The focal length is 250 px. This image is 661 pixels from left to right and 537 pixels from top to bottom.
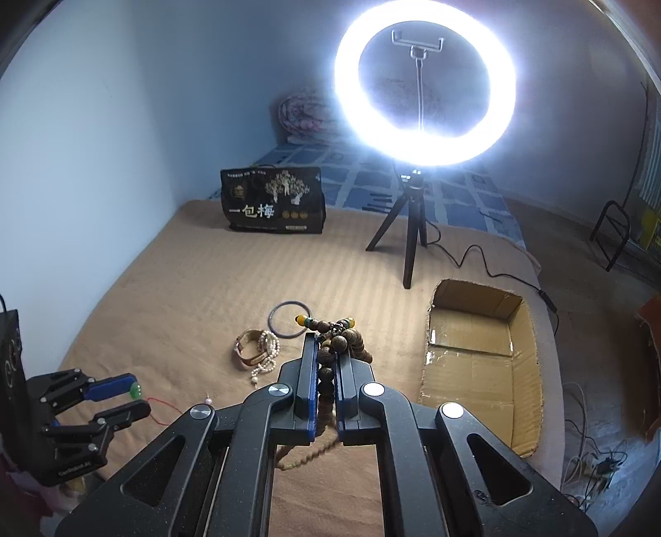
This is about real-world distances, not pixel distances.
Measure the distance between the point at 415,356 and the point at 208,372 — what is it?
1.020 ft

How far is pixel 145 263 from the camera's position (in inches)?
20.57

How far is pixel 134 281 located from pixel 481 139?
28.78 inches

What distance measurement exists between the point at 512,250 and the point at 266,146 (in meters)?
1.070

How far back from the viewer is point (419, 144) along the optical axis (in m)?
0.320

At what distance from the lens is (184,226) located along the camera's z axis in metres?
0.621

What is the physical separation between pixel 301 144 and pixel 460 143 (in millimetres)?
969

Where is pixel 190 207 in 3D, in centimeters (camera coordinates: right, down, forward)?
(-41.1, -20.3, 67.4)

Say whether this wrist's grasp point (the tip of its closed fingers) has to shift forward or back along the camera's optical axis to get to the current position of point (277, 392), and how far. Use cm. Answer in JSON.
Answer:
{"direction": "back", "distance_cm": 5.3}

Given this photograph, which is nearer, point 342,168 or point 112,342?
point 112,342

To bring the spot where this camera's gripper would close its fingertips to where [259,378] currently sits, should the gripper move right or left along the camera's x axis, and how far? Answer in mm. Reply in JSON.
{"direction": "left", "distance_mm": 96}

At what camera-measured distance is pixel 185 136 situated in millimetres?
605

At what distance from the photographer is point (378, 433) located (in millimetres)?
67

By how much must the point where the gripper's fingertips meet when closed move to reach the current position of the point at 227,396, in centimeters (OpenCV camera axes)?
(-14.1, 13.6, 18.1)

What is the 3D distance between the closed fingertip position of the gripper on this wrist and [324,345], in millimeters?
22

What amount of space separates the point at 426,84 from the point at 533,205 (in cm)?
171.3

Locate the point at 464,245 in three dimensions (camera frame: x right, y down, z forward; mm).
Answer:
(314, -67, 514)

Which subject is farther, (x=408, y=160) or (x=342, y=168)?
(x=342, y=168)

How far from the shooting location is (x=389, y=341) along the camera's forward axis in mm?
365

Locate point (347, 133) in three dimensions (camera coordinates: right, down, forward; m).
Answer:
(0.097, -0.638, 1.020)

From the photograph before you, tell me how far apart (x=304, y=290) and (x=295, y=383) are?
365 mm

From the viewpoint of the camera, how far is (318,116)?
0.983m

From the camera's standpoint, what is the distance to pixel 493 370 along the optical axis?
30.2 centimetres

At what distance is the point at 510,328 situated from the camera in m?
0.341

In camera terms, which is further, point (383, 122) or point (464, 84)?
point (383, 122)

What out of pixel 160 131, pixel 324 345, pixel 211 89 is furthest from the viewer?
pixel 211 89

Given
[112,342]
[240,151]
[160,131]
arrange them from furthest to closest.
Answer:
[240,151], [160,131], [112,342]
